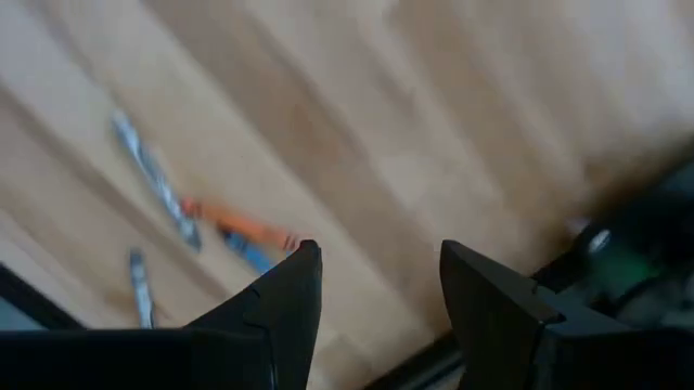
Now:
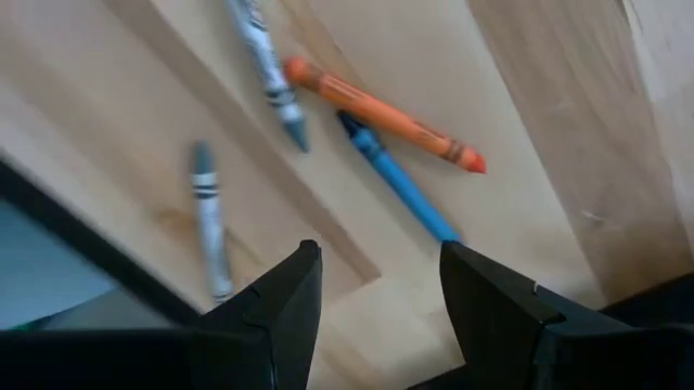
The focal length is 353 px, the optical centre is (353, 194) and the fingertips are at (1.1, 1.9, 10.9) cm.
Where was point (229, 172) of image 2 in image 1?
[155, 266]
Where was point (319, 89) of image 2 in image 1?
[202, 213]
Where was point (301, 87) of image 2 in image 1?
[192, 214]
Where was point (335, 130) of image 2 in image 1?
[218, 236]
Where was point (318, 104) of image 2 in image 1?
[205, 223]
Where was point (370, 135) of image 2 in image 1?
[237, 236]
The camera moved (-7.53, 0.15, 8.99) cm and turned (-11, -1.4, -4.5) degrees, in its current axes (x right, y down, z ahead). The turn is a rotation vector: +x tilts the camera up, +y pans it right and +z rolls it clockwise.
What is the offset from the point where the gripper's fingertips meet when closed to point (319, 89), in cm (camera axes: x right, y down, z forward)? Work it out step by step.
Same point in image 1: (202, 213)
Lens distortion: small
With the camera's turn undone = (202, 213) rotated by (11, 1.4, 4.5) degrees = (212, 133)
Parallax in x = 212 − 319 = -107 px
Pixels from centre = 212 − 353 = -141 px
Depth = (focal length × move right − pixels from centre × move ahead) ÷ parallax = (353 × (-7.53) − (-141) × 8.99) ÷ (-107) = (-2658.09 − (-1267.59)) ÷ (-107) = -1390.5 ÷ (-107) = 13.0 cm
Right of the camera = (x − centre x) × depth ÷ focal length = (319 − 353) × 13.0 ÷ 353 = -1.3 cm
Down from the camera = (y − centre y) × depth ÷ focal length = (89 − 194) × 13.0 ÷ 353 = -3.9 cm
Offset = (right, down, depth) − fingertips = (-1.3, -3.9, 13.0) − (1.1, 1.9, 10.9) = (-2.4, -5.8, 2.1) cm
Between the fingers? no
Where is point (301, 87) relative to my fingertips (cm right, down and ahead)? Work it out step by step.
Same point in image 1: (192, 214)
Lens distortion: small
With the camera's turn undone = (192, 214) rotated by (11, 1.4, 4.5) degrees = (202, 134)
Parallax in x = 202 − 301 = -99 px
Pixels from centre = 202 − 353 = -151 px
Depth = (focal length × move right − pixels from centre × move ahead) ÷ parallax = (353 × (-7.53) − (-151) × 8.99) ÷ (-99) = (-2658.09 − (-1357.49)) ÷ (-99) = -1300.6 ÷ (-99) = 13.1 cm
Right of the camera = (x − centre x) × depth ÷ focal length = (301 − 353) × 13.1 ÷ 353 = -1.9 cm
Down from the camera = (y − centre y) × depth ÷ focal length = (87 − 194) × 13.1 ÷ 353 = -4.0 cm
Offset = (right, down, depth) − fingertips = (-1.9, -4.0, 13.1) − (1.1, 1.9, 10.9) = (-3.0, -5.9, 2.2) cm
Between the fingers? no
